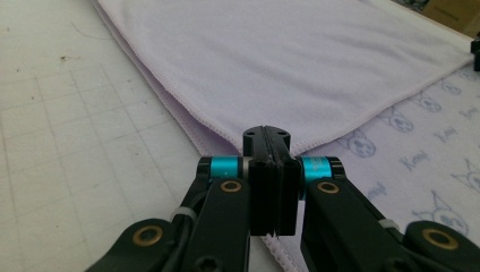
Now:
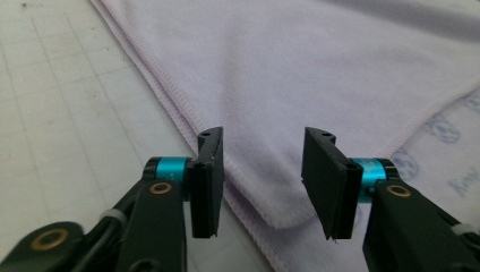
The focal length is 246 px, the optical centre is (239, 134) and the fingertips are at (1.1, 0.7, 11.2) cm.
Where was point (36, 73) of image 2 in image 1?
[78, 129]
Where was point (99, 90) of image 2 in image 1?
[141, 147]
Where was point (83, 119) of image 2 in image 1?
[128, 181]
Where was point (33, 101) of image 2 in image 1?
[77, 161]
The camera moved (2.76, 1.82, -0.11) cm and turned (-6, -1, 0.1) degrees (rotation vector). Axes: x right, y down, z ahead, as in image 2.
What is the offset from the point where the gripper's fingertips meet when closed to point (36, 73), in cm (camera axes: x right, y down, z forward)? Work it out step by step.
Same point in image 1: (78, 129)
Lens distortion: small
Without the rotation = (78, 129) rotated by (6, 1, -0.1) degrees = (83, 104)
Shift in x = 83 - 36 = 47 px
Pixels from centre = 83 - 239 = -156 px
Depth = (focal length × move right - pixels from centre × move ahead) / shift = (246 × 2.76 - (-156) × (-0.11)) / 47 = (678.96 - 17.16) / 47 = 661.8 / 47 = 14.1 cm
Right of the camera = (x - centre x) × depth / focal length = (36 - 239) × 14.1 / 246 = -11.6 cm
Down from the camera = (y - centre y) × depth / focal length = (73 - 134) × 14.1 / 246 = -3.5 cm
Offset = (right, down, depth) - fingertips = (-11.6, -3.5, 14.1) - (1.1, 0.7, 11.2) = (-12.7, -4.2, 2.9) cm
Would closing now pinch that exact spot? no
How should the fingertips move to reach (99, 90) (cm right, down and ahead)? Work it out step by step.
Same point in image 1: (141, 147)
Lens distortion: small
Without the rotation = (141, 147) rotated by (6, 1, -0.1) degrees = (146, 121)
Shift in x = 146 - 99 = 47 px
Pixels from centre = 146 - 239 = -93 px
Depth = (focal length × move right - pixels from centre × move ahead) / shift = (246 × 2.76 - (-93) × (-0.11)) / 47 = (678.96 - 10.23) / 47 = 668.73 / 47 = 14.2 cm
Right of the camera = (x - centre x) × depth / focal length = (99 - 239) × 14.2 / 246 = -8.1 cm
Down from the camera = (y - centre y) × depth / focal length = (90 - 134) × 14.2 / 246 = -2.5 cm
Offset = (right, down, depth) - fingertips = (-8.1, -2.5, 14.2) - (1.1, 0.7, 11.2) = (-9.2, -3.2, 3.0) cm
Would closing now pinch that exact spot? no
